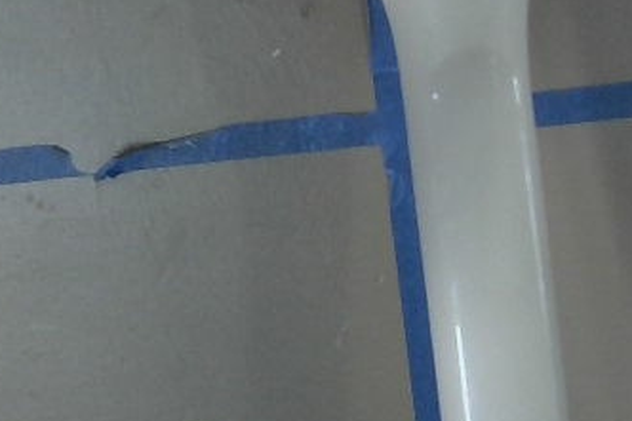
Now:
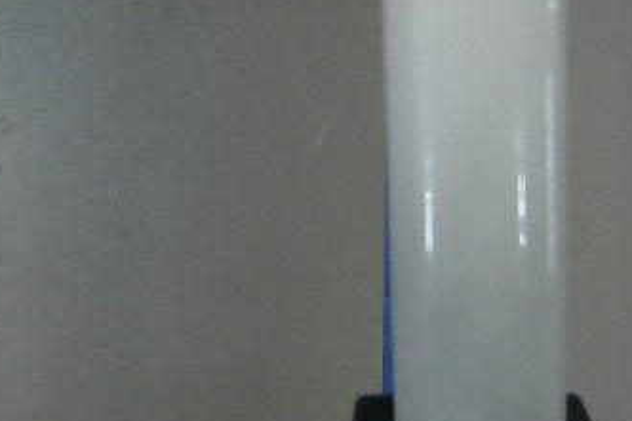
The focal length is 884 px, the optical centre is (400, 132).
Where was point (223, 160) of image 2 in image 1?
[247, 370]
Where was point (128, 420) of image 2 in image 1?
out of view
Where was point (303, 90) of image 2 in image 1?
[318, 298]
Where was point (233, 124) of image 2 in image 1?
[253, 336]
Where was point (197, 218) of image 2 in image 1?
out of view
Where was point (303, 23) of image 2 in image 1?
[311, 237]
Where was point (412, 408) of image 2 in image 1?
moved
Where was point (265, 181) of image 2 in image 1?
[291, 385]
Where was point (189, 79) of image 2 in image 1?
[205, 298]
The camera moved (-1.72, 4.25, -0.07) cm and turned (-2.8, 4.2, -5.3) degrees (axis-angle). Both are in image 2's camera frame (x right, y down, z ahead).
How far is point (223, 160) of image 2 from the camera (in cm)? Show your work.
Match in image 1: (247, 370)
Lens distortion: small
With the camera's turn undone = (247, 370) rotated by (2.8, -4.2, 5.3) degrees = (162, 310)
Disparity in y = 310 - 160 = 150 px
Pixels from centre = 310 - 132 = 178 px
Depth = (focal length * move down - pixels from centre * move ahead) / disparity = (884 * 4.25 - 178 * (-0.07)) / 150 = (3757 - (-12.46)) / 150 = 3769.46 / 150 = 25.1 cm
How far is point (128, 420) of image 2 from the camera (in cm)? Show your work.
Match in image 1: out of view, so can't triangulate
Estimated depth: about 29.5 cm
